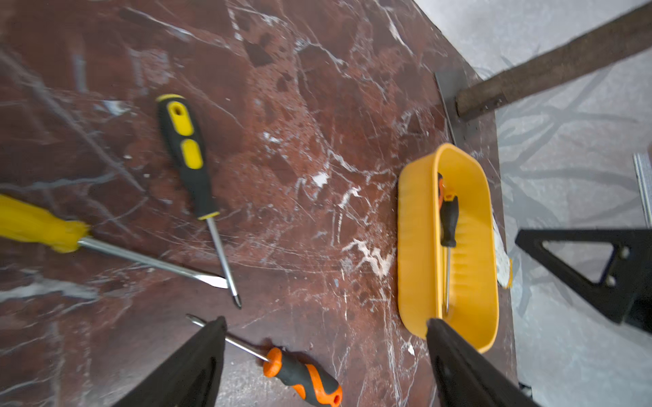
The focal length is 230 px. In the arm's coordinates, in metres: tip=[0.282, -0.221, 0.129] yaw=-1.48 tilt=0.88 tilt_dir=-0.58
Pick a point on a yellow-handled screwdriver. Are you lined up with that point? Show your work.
Yellow-handled screwdriver: pixel (64, 232)
Spot straight below the gripper: (239, 290)
Gap right in the picture ≈ -0.101 m
Gap up in the picture ≈ 0.040 m
Picture right, in the arm's axes = (cos(yaw), sin(yaw)) = (cos(-1.48), sin(-1.48)) = (0.091, -0.996)
Picture up, in the arm's axes = (-sin(yaw), cos(yaw)) = (0.996, 0.091)
Move = gap right × picture right + gap up × picture up = -0.101 × (0.091, -0.996) + 0.040 × (0.996, 0.091) = (0.031, 0.104) m
Target = tip + move = (0.282, -0.221) + (0.031, 0.104) = (0.313, -0.117) m
Length of the move = √(0.031² + 0.104²) = 0.109 m
Lined up (within 0.02 m)? 0.109 ≥ 0.02, so no
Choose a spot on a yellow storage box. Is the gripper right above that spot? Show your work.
Yellow storage box: pixel (472, 317)
Spot straight below the gripper: (239, 290)
Gap right in the picture ≈ 0.333 m
Gap up in the picture ≈ -0.066 m
Picture right, in the arm's axes = (cos(yaw), sin(yaw)) = (cos(-1.48), sin(-1.48)) = (0.091, -0.996)
Picture up, in the arm's axes = (-sin(yaw), cos(yaw)) = (0.996, 0.091)
Move = gap right × picture right + gap up × picture up = 0.333 × (0.091, -0.996) + (-0.066) × (0.996, 0.091) = (-0.035, -0.338) m
Target = tip + move = (0.282, -0.221) + (-0.035, -0.338) = (0.247, -0.559) m
Length of the move = √((-0.035)² + (-0.338)²) = 0.340 m
Lined up (within 0.02 m)? 0.340 ≥ 0.02, so no
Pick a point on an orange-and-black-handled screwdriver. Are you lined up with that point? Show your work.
Orange-and-black-handled screwdriver: pixel (318, 387)
Spot straight below the gripper: (239, 290)
Gap right in the picture ≈ 0.063 m
Gap up in the picture ≈ -0.078 m
Picture right, in the arm's axes = (cos(yaw), sin(yaw)) = (cos(-1.48), sin(-1.48)) = (0.091, -0.996)
Picture up, in the arm's axes = (-sin(yaw), cos(yaw)) = (0.996, 0.091)
Move = gap right × picture right + gap up × picture up = 0.063 × (0.091, -0.996) + (-0.078) × (0.996, 0.091) = (-0.072, -0.070) m
Target = tip + move = (0.282, -0.221) + (-0.072, -0.070) = (0.210, -0.291) m
Length of the move = √((-0.072)² + (-0.070)²) = 0.100 m
Lined up (within 0.02 m)? 0.100 ≥ 0.02, so no
